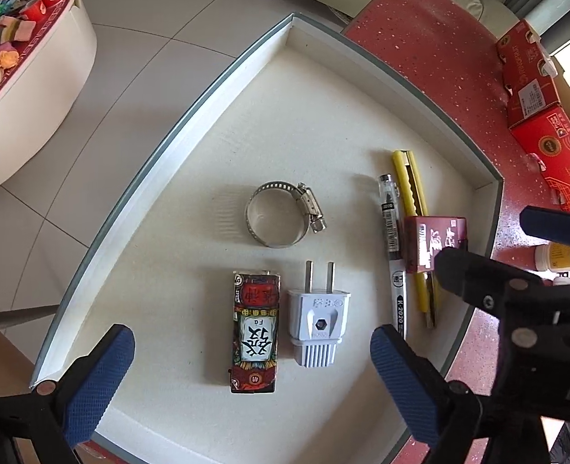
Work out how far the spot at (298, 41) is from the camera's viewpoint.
Roughly 0.175 m.
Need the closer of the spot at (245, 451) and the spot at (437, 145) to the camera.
The spot at (245, 451) is the nearer one.
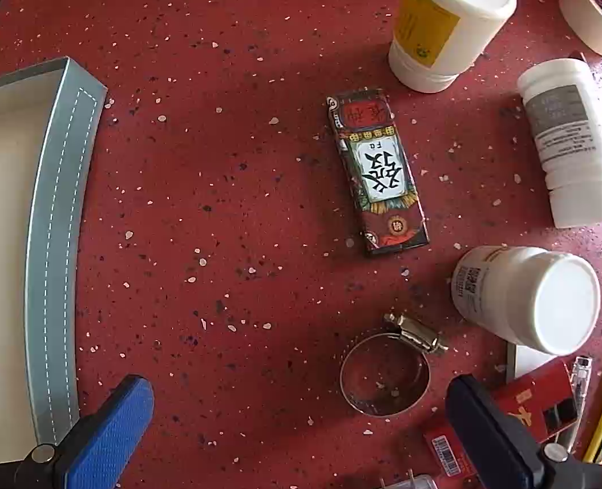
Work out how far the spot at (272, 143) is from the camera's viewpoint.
Roughly 0.172 m.
